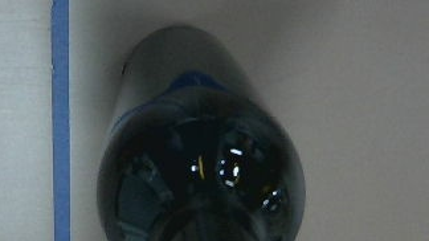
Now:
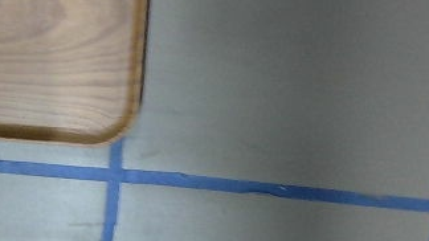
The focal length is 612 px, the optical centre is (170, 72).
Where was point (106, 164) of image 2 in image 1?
out of view
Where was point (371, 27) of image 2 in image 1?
out of view
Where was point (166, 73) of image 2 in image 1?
out of view
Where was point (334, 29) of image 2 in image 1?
out of view
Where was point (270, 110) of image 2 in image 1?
out of view
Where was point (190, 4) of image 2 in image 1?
out of view
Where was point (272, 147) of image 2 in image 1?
out of view
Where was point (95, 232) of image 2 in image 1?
out of view
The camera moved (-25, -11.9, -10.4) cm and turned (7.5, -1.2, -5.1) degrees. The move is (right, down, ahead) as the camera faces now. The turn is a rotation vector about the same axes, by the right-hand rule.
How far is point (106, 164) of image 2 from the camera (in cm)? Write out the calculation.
In image 1: out of view, so can't triangulate
Depth ≈ 44.5 cm
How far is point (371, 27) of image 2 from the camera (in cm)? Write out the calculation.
In image 1: out of view, so can't triangulate
Depth ≈ 43.2 cm
